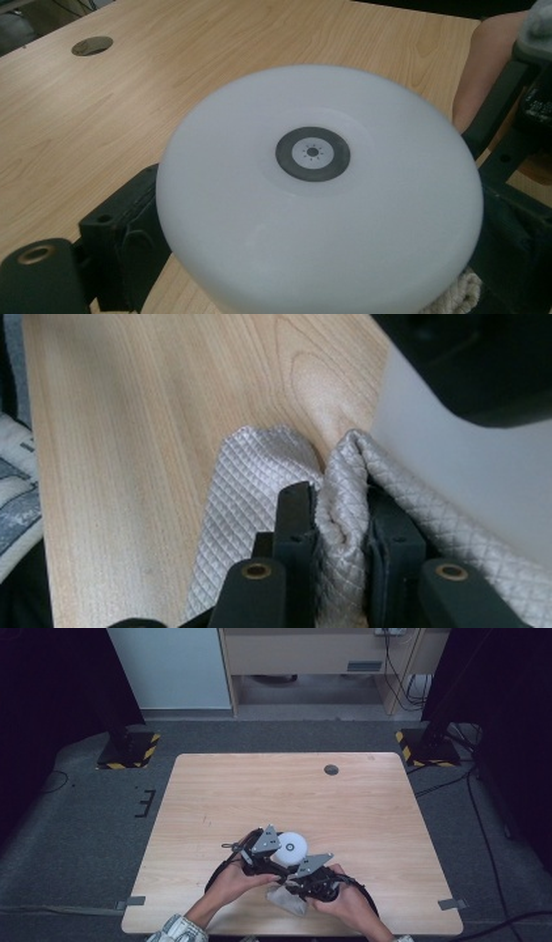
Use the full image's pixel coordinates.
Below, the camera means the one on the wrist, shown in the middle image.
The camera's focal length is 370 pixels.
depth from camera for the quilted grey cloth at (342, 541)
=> 8.1 cm
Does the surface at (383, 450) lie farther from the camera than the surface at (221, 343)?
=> No
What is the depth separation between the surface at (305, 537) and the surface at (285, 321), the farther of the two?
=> 11.2 cm
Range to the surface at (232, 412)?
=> 16.4 cm
